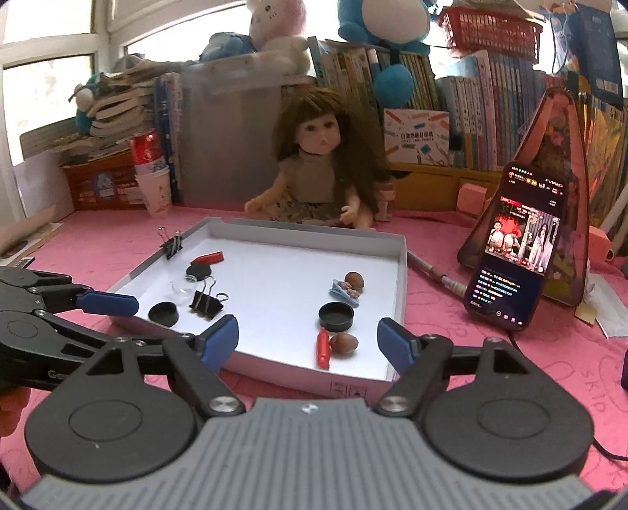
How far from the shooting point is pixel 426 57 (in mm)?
435

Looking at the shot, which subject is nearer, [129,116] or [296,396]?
[296,396]

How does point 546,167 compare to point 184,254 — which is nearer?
point 546,167

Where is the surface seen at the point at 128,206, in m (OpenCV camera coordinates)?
(-0.453, -0.109, 0.628)

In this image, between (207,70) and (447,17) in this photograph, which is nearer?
(447,17)

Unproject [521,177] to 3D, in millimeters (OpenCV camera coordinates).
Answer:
(222, -76, 242)

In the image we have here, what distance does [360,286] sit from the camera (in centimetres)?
31.9

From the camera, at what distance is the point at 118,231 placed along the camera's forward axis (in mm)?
509

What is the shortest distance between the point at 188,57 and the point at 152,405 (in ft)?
2.353

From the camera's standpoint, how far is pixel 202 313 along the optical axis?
0.951 feet

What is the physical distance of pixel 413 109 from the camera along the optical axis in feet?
1.524

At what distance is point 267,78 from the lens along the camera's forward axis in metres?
0.480

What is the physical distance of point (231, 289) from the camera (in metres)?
0.331

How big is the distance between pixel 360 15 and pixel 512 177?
40.6cm

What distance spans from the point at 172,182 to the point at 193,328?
425 millimetres

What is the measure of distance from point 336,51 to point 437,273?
447mm

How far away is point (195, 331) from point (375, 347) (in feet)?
0.576

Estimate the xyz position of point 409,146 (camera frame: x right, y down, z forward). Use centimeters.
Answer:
(17.3, -18.1, 47.0)

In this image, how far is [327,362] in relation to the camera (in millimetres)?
230

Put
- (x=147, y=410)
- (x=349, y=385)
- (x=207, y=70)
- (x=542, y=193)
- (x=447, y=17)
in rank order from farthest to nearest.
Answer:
(x=207, y=70) → (x=447, y=17) → (x=542, y=193) → (x=349, y=385) → (x=147, y=410)

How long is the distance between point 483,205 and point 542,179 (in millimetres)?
110

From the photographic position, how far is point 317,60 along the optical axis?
47.5 centimetres

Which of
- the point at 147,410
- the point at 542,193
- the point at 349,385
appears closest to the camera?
the point at 147,410
